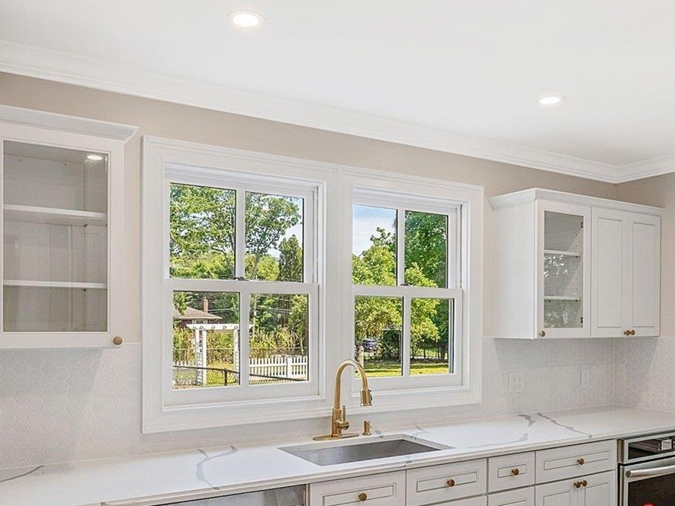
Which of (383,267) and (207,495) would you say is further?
(383,267)

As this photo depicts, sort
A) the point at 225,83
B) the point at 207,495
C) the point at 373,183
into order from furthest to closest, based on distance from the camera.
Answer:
the point at 373,183 → the point at 225,83 → the point at 207,495

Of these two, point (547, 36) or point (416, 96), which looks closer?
point (547, 36)

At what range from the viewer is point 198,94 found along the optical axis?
9.89ft

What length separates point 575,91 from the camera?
10.2 feet

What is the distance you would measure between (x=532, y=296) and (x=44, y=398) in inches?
102

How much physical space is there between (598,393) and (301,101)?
2.83m

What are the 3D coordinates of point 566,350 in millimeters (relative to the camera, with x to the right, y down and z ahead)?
(1499, 656, 4275)

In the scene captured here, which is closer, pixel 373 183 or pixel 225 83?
pixel 225 83

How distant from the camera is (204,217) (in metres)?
3.14

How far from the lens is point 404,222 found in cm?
381

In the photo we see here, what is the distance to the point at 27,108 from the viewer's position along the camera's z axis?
8.30 feet

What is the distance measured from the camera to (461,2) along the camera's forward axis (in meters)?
2.29

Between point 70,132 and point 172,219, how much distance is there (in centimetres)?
69

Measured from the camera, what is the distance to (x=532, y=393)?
4083mm

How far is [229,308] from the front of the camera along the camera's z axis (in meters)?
3.16

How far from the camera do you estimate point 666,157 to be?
429 centimetres

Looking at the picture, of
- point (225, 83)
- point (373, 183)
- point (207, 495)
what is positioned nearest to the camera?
point (207, 495)

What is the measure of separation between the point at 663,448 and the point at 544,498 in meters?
0.98

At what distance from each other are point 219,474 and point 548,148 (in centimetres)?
286

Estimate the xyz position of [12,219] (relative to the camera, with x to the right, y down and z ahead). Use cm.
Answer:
(-115, -11, 235)

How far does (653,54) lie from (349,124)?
141 cm

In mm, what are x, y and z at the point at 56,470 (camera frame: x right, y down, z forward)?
(-1083, 846, 2463)
